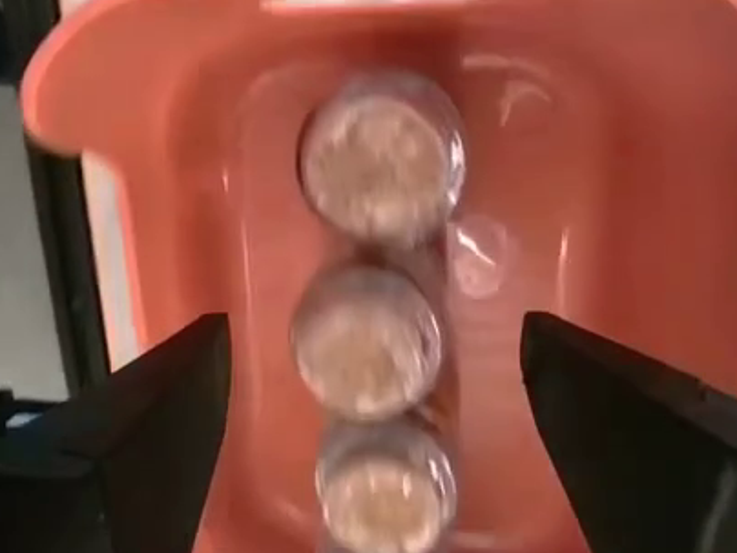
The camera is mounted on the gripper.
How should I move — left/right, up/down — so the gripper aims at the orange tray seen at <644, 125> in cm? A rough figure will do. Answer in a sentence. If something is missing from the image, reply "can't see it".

The offset is 7 centimetres to the right and 3 centimetres up.

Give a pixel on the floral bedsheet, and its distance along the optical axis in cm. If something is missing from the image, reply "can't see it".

can't see it

